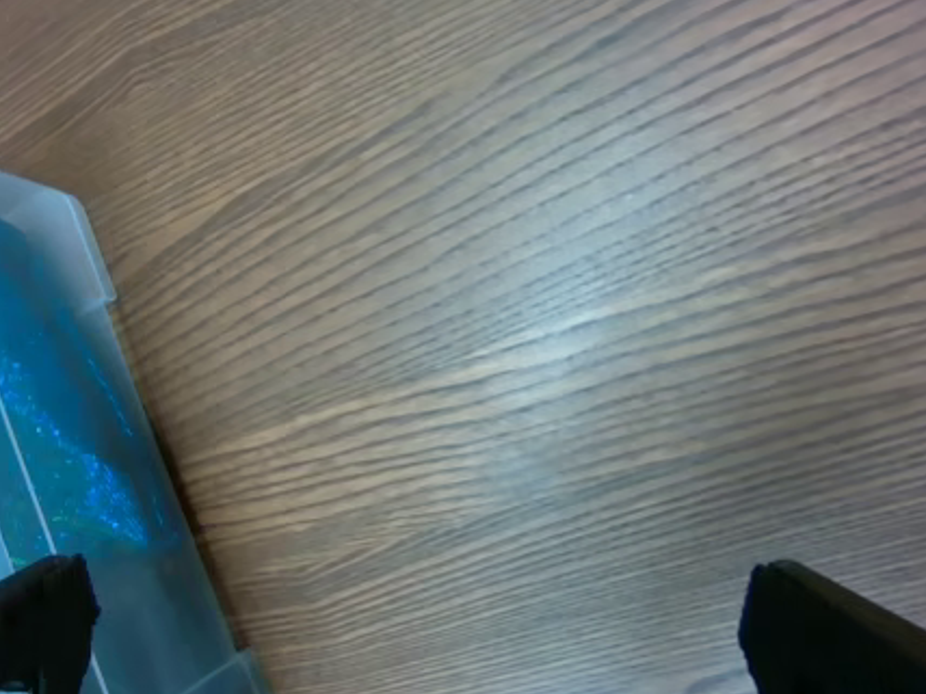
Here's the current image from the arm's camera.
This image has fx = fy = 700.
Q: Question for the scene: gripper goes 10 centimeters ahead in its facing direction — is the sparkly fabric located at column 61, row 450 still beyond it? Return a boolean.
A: true
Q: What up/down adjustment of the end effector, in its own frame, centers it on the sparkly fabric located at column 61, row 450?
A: 10.7 centimeters down
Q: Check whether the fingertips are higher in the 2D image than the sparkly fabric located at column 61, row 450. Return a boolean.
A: false
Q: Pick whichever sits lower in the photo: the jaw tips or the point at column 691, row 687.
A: the point at column 691, row 687
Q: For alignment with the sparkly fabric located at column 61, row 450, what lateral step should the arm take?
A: 16.3 centimeters left
